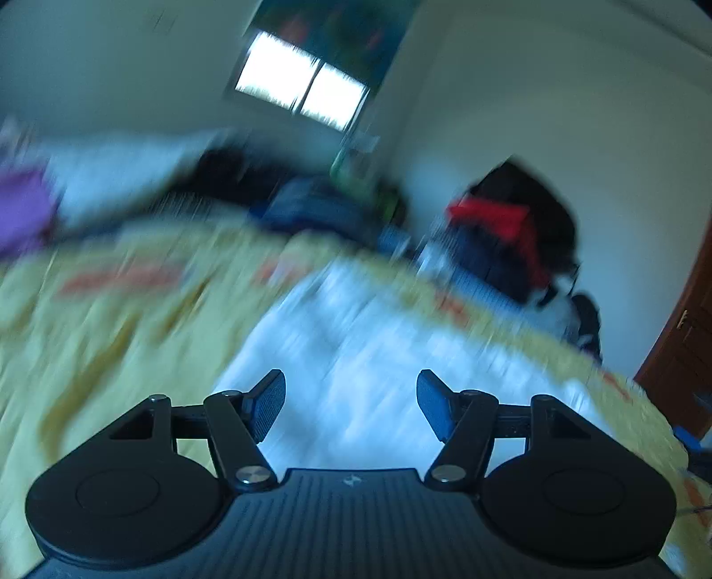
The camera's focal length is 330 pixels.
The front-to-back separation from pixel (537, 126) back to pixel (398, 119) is 67 centimetres.
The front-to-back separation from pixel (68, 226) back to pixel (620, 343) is 126 centimetres.
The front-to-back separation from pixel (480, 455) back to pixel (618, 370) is 161 centimetres.
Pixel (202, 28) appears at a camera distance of 126 centimetres.
